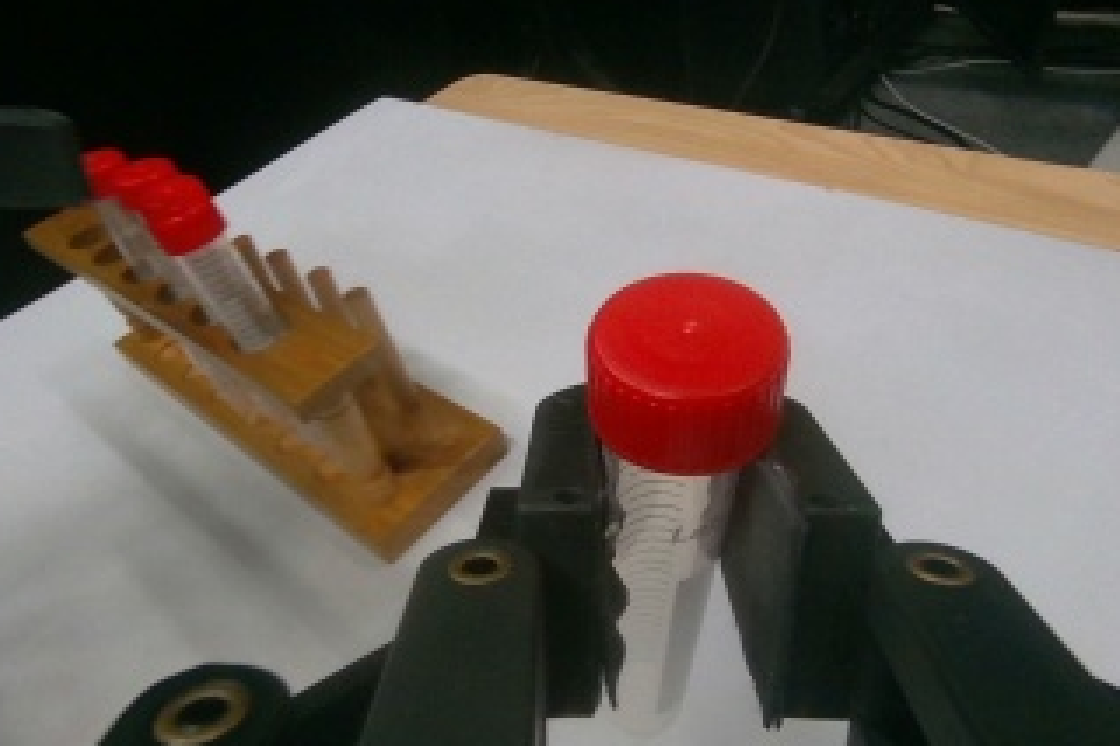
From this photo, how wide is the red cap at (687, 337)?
0.7 inches

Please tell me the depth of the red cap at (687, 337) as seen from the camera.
2.8 inches

